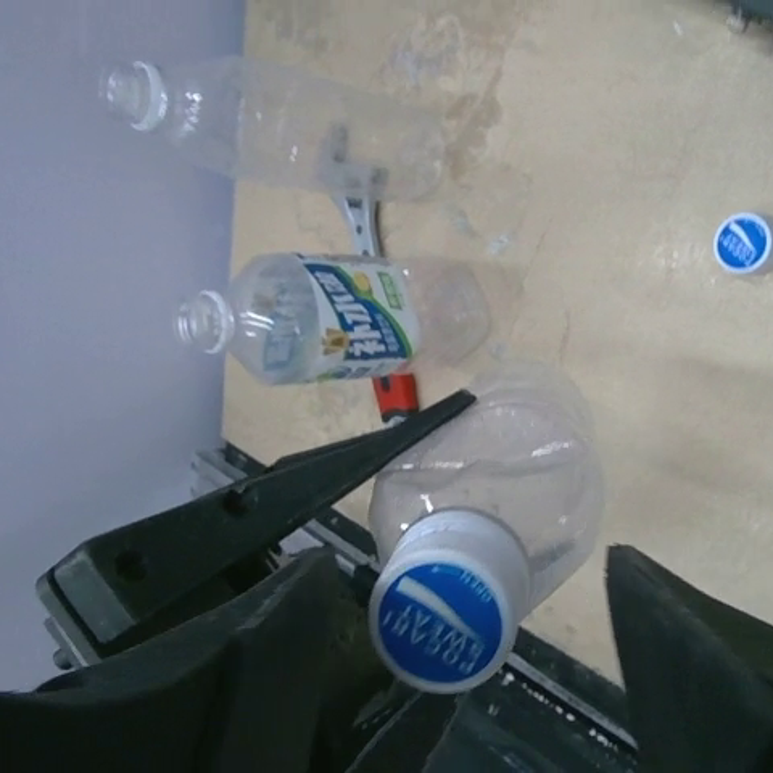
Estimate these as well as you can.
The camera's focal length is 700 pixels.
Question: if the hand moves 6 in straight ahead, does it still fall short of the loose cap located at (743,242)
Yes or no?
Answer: yes

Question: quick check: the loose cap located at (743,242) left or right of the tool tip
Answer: right

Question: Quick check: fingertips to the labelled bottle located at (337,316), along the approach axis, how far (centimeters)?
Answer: 22.0 cm

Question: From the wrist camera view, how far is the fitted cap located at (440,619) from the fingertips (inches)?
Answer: 0.6 in

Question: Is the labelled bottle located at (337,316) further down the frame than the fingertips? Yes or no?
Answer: no

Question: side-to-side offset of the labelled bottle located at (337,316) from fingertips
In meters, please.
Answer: 0.072 m to the left

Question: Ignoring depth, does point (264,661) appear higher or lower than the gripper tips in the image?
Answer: lower

